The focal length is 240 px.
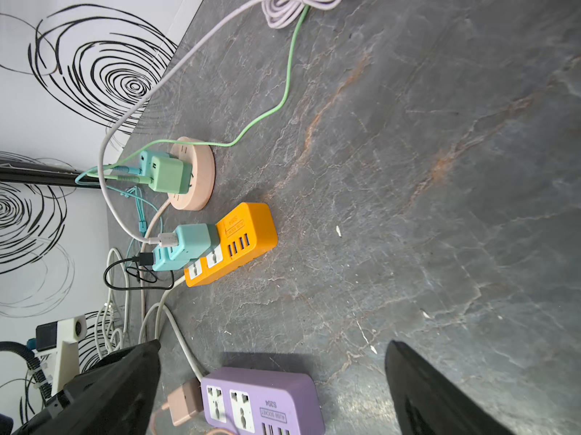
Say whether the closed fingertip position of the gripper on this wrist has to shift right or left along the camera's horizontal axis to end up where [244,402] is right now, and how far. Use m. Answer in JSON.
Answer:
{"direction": "left", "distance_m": 0.039}

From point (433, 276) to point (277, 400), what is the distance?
16.2 cm

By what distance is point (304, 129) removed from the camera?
0.238 metres

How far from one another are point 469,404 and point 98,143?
0.877m

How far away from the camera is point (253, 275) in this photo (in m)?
0.284

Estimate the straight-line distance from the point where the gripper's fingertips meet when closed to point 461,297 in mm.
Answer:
131

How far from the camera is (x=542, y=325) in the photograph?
0.138 meters

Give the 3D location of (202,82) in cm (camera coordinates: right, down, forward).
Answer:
(-13.7, -19.4, 36.3)

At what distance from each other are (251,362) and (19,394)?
0.714 m

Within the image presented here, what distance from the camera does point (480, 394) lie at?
15.4 cm

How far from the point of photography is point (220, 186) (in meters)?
0.328

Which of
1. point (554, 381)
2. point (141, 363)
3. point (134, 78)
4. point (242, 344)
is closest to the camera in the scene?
point (141, 363)

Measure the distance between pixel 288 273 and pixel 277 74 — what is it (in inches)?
7.82

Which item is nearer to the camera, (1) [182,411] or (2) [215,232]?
(2) [215,232]

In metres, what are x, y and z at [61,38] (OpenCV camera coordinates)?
(-0.411, -0.300, 0.401)

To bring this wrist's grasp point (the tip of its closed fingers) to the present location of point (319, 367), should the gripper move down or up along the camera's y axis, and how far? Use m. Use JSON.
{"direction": "down", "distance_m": 0.078}

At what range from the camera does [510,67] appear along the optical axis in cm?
14.7

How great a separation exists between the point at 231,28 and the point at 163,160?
0.188 metres

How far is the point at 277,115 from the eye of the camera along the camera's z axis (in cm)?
26.1

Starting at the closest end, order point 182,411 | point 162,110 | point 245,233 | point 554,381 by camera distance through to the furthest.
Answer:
point 554,381, point 245,233, point 182,411, point 162,110

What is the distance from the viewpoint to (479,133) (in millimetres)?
155

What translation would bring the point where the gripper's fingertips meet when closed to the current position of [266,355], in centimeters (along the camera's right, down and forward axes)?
(-1.9, 9.2, 17.4)

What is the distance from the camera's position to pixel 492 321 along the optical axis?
151 millimetres

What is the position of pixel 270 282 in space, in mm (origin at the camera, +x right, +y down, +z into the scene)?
(-23, 67, 265)

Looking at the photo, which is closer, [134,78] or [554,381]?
[554,381]

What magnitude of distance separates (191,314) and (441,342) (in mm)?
340

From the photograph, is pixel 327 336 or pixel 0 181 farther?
pixel 0 181
